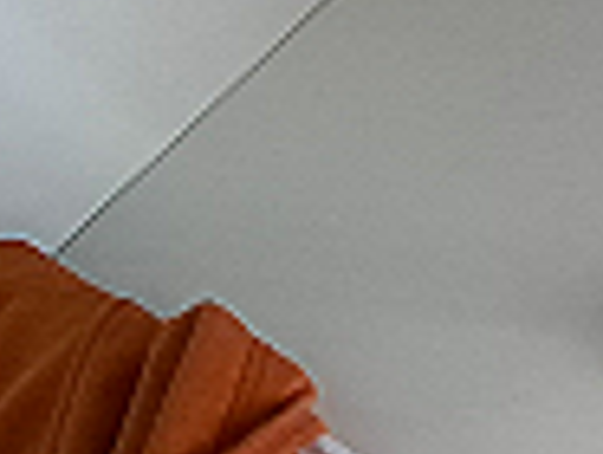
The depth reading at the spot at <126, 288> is 296mm.
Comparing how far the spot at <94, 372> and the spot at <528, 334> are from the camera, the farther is the spot at <528, 334>.
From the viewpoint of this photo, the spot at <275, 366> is 194mm away.
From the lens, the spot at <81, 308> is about 221mm away.
